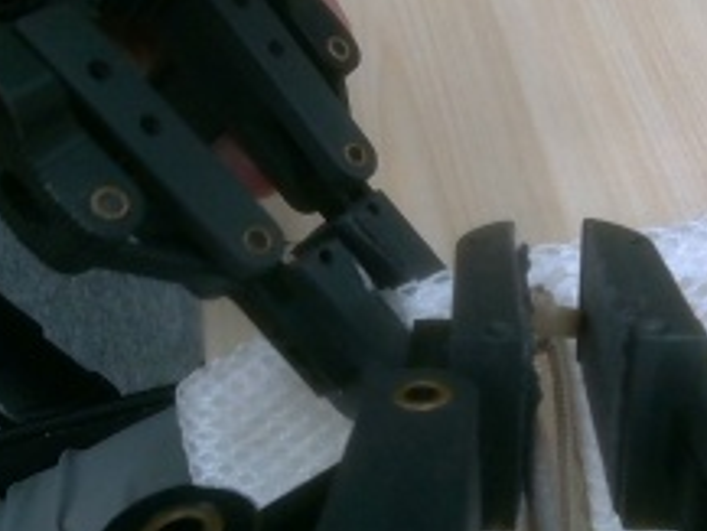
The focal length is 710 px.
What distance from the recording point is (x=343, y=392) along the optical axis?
13.0 centimetres

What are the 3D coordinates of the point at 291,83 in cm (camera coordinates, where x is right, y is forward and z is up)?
(-1.1, 13.3, 3.4)

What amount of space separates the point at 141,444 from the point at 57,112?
0.18m

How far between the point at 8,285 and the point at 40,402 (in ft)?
2.23

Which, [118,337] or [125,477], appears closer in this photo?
[125,477]

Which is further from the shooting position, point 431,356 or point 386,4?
point 386,4

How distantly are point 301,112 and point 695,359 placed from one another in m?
0.09

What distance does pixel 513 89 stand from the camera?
212mm

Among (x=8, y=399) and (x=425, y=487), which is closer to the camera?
(x=425, y=487)

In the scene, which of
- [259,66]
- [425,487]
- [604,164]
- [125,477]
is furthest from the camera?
[125,477]

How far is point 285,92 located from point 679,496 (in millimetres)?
95

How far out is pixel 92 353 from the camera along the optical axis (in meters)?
0.96

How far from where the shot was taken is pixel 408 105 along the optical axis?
22.1cm

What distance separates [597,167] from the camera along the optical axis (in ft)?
0.64

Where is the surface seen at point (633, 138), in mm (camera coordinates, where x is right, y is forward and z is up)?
(81, 194, 37)

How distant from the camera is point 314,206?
145 millimetres

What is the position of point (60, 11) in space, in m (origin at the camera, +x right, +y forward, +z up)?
(-0.043, 0.113, 0.038)

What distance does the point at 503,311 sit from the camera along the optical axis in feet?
0.24

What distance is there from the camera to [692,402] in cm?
6.4

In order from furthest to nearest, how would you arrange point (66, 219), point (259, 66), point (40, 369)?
1. point (40, 369)
2. point (259, 66)
3. point (66, 219)

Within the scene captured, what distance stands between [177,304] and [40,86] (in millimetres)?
863

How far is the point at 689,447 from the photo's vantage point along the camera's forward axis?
64mm

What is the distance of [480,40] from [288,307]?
0.447ft
